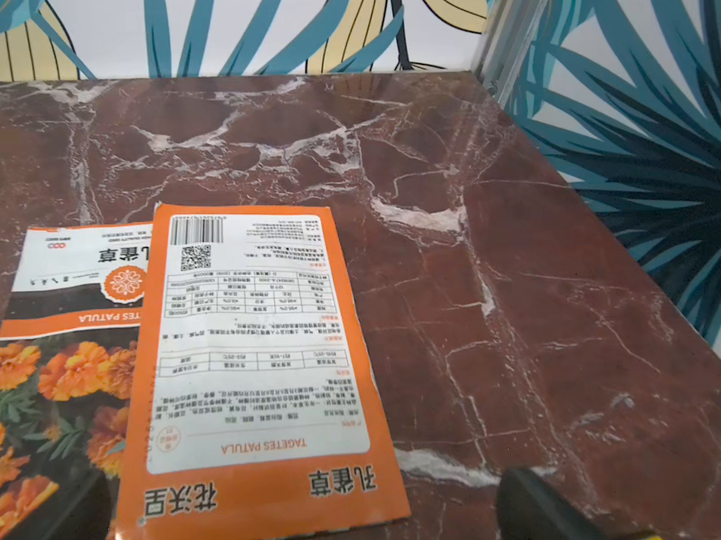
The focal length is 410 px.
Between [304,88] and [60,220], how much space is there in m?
0.23

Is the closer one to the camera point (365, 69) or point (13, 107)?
point (13, 107)

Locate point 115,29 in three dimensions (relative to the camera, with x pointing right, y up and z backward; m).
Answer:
(-0.226, 0.207, -0.343)

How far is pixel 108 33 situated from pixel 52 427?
34.0 cm

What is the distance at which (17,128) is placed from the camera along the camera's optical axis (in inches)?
10.82

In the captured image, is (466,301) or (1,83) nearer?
(466,301)

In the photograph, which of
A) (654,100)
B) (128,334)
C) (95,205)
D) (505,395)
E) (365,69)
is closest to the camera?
(128,334)

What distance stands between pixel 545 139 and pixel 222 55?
33.6 cm

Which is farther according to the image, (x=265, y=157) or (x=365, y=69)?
(x=365, y=69)

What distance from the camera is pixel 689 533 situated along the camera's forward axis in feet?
0.63

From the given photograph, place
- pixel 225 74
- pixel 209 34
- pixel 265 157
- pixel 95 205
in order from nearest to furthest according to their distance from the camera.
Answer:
pixel 95 205, pixel 265 157, pixel 209 34, pixel 225 74

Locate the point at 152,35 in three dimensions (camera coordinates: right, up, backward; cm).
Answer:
(-19.7, 20.7, -35.6)

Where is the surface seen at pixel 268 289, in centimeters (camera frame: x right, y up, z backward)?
(-5.2, -1.0, -22.2)

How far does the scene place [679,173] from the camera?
328 millimetres

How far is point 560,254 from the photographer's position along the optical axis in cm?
28.5

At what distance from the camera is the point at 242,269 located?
0.23m

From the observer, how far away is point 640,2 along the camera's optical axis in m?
0.34

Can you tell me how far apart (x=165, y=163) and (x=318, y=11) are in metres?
0.22

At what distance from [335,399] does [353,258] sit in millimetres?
86

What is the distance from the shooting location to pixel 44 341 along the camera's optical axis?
18.1 cm

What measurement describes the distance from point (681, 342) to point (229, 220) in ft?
0.87

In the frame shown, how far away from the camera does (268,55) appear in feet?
1.33

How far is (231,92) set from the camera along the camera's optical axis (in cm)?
34.9
